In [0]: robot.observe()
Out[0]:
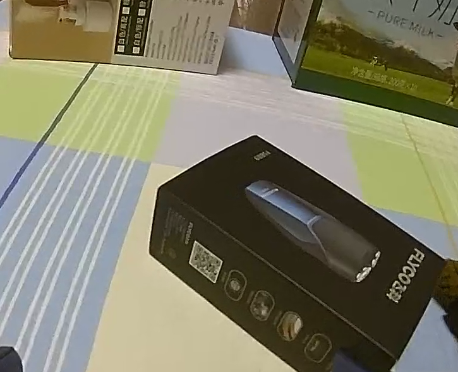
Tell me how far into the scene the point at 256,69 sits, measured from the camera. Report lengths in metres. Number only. 0.440
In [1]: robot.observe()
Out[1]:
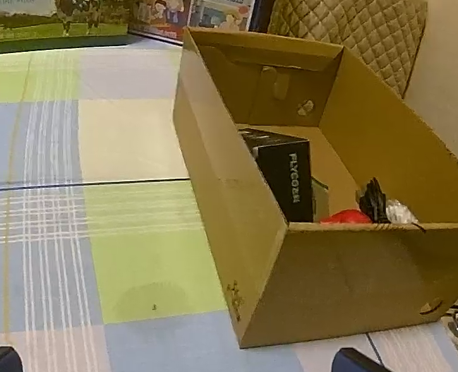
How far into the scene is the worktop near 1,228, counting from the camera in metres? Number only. 0.396
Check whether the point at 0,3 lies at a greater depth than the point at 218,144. yes
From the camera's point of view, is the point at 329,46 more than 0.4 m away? yes
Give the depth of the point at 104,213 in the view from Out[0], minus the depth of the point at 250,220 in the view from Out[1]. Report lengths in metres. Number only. -0.078
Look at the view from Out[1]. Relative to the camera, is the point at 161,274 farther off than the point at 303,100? no
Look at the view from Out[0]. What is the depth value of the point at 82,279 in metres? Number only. 0.210
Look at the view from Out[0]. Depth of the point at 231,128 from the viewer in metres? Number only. 0.345
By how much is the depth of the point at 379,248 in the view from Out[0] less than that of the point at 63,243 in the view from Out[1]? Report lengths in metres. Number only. 0.192
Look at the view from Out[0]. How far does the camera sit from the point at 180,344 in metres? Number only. 0.197
